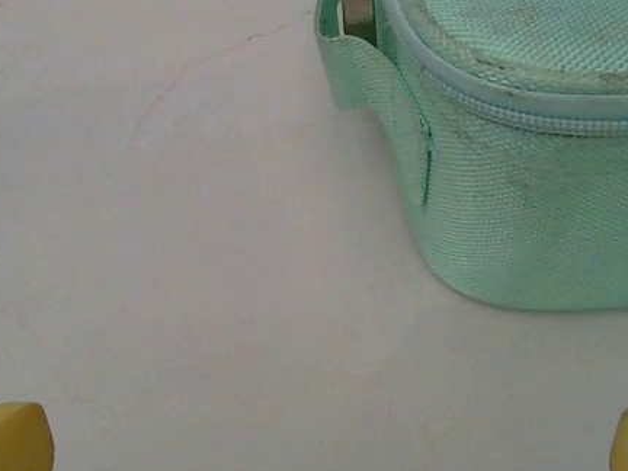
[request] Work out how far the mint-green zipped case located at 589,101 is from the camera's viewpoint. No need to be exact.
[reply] Approximately 4 in.
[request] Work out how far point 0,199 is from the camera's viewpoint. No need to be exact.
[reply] Approximately 9 in.
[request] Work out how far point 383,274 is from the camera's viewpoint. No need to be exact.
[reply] Approximately 8 in.
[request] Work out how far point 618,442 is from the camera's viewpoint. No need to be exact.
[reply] Approximately 4 in.
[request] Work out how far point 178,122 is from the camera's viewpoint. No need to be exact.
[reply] Approximately 10 in.
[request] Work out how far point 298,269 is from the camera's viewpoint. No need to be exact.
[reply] Approximately 8 in.
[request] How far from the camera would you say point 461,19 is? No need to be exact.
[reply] Approximately 5 in.
